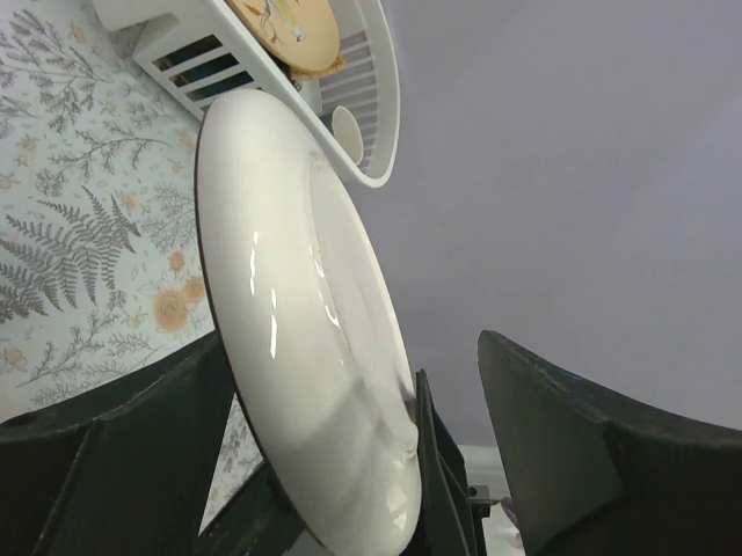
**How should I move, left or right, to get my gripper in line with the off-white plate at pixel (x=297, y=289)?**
left

